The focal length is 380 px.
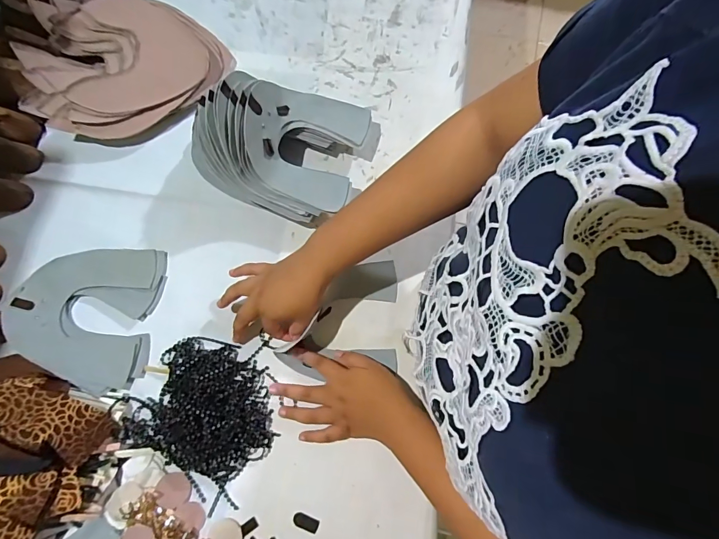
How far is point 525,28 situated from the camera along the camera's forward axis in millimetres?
1457

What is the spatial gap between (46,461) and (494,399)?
434 mm

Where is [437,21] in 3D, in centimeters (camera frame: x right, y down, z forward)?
(11.7, -37.4, 57.8)

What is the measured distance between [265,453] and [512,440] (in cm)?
33.7

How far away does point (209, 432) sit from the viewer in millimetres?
412

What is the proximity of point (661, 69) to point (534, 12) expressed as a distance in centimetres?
173.9

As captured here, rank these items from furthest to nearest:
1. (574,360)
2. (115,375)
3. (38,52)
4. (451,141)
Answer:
(38,52) → (115,375) → (451,141) → (574,360)

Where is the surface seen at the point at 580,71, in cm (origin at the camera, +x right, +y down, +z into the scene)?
(12.7, -11.4, 22.1)

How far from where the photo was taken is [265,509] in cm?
42.0

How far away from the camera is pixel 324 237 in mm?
385

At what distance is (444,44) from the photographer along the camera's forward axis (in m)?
0.57

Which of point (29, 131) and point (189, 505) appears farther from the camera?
point (29, 131)

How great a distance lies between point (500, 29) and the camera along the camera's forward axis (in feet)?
4.84

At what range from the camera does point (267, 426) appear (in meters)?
0.44

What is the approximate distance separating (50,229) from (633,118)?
0.62m

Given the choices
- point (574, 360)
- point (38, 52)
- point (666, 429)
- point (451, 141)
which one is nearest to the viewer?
point (666, 429)

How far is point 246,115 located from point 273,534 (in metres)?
0.46

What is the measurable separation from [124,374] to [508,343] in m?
0.45

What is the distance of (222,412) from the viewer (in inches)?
16.62

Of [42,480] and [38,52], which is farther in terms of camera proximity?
[38,52]

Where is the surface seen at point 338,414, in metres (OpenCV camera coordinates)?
(-0.023, 0.157, 0.414)

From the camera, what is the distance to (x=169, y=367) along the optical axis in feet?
1.47

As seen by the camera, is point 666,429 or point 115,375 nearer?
point 666,429
